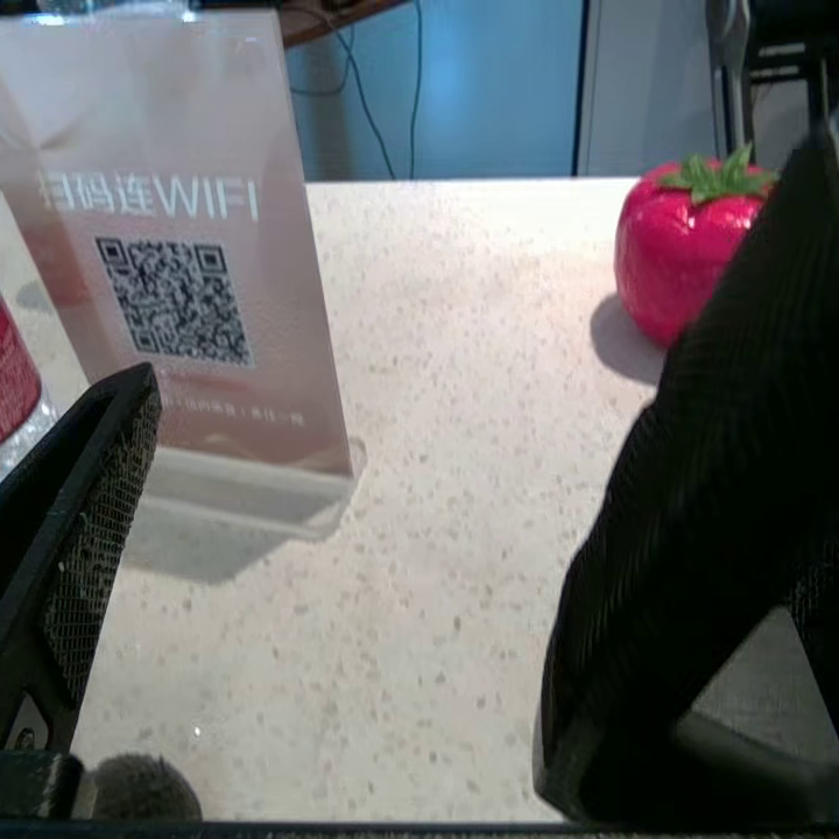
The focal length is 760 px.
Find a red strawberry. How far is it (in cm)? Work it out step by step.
Position in the image: (695, 199)
Opposite edges: (629, 315), (717, 161)
Span in pixels = √((717 - 629)² + (315 - 161)²) = 177 px
Real span ≈ 6.6 cm
Depth = focal length · real span / span in pixels = 760 · 6.6 / 177 = 28.3 cm
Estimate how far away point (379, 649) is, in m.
0.230
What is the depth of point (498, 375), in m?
0.315
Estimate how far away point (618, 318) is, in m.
0.335
